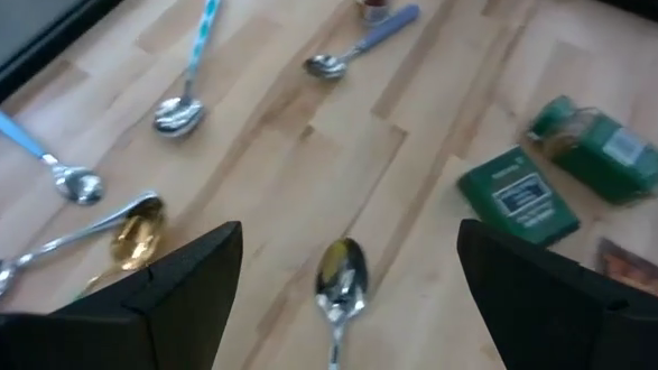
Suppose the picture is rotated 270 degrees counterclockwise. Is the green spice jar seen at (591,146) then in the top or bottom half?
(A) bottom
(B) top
(A) bottom
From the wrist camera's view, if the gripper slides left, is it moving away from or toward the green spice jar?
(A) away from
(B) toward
(A) away from
